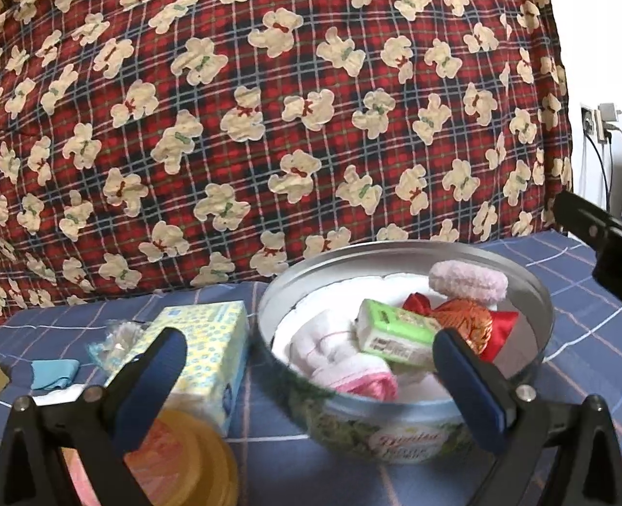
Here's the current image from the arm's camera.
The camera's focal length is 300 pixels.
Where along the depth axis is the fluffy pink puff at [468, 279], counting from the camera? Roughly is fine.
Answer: I'd estimate 23 cm.
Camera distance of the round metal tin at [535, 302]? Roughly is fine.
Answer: It's roughly 22 cm from the lens.
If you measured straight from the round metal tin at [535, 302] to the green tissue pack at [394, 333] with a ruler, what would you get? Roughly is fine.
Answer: Somewhere around 16 cm.
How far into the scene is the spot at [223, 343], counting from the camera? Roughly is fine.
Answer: It's 22 cm away.
